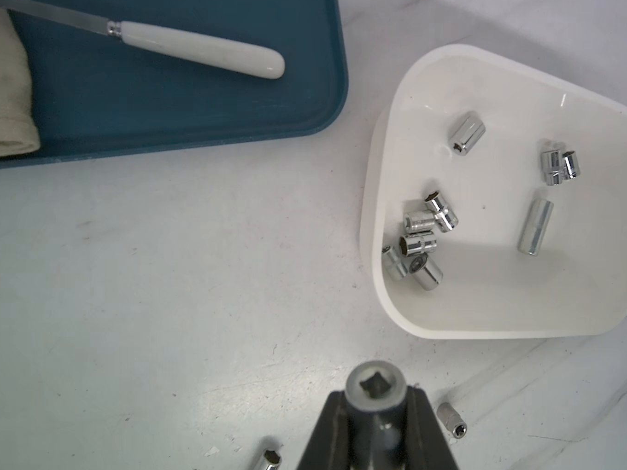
Of the white-handled knife at pixel <200, 47> and the long steel socket at pixel <375, 382>, the camera is farther from the white-handled knife.
Out of the storage box at pixel <392, 141> and point <180, 197>, the one further from the camera is point <180, 197>.
Measured point to point, the storage box at pixel <392, 141> and the long steel socket at pixel <375, 382> are 12 centimetres apart.
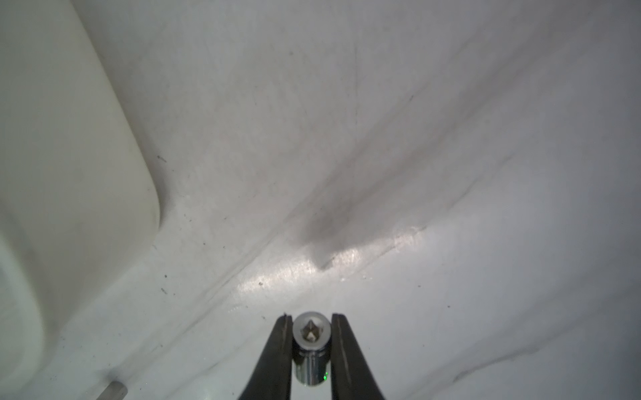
Out of point <283, 284> and the small socket at pixel <311, 333>, the one further from the camera is point <283, 284>.
Measured point to point, point <167, 33> and the small socket at pixel <311, 333> are 12 centimetres apart.
